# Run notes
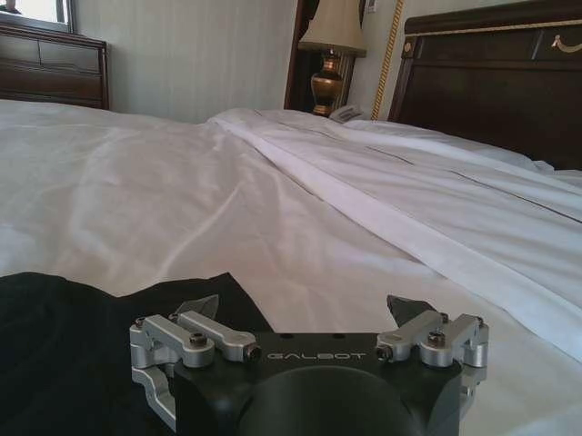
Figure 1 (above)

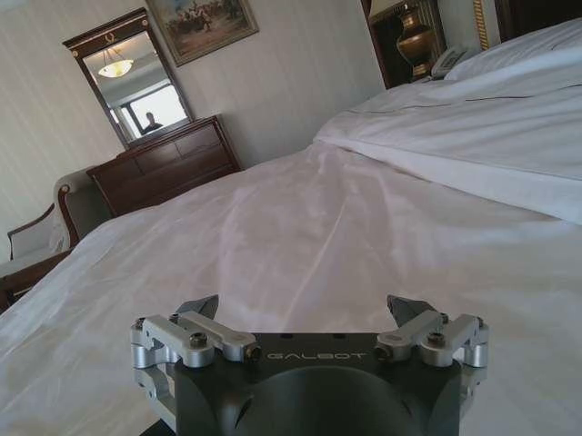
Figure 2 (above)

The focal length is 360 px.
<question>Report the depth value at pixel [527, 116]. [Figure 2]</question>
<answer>0.51 meters</answer>
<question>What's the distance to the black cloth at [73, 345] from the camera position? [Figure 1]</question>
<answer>0.24 meters</answer>
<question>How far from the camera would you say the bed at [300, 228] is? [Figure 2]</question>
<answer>0.65 meters</answer>
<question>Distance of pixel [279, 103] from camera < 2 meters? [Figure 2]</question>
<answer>no</answer>
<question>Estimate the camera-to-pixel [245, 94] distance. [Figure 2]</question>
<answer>3.30 meters</answer>
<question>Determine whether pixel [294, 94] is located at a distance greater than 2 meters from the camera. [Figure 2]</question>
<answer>yes</answer>
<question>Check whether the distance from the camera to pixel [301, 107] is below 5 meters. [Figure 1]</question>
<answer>yes</answer>
